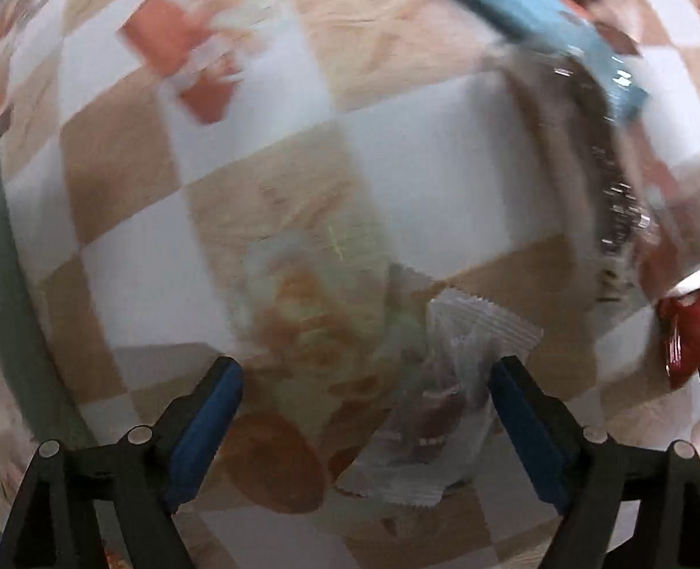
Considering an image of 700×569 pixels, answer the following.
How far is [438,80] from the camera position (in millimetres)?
112

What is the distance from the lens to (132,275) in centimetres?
12.4

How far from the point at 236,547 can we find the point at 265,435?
8.0 centimetres

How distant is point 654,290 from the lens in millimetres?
117

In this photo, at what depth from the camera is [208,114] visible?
0.381 ft

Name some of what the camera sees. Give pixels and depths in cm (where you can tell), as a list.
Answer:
- clear packet [432, 422]
- checkered tablecloth [420, 150]: 11.5 cm

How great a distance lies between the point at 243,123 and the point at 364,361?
96mm

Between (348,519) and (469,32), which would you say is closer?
(469,32)

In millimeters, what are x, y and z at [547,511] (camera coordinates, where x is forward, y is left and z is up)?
(132, -97, -116)

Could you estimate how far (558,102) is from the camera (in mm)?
110

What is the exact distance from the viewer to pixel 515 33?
0.107m

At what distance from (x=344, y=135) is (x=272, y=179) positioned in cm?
2.9

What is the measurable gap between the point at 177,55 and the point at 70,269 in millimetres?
104

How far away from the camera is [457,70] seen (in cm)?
11.1

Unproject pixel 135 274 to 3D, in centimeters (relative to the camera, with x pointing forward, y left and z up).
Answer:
(12.4, 8.6, 0.3)

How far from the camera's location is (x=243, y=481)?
0.133 metres
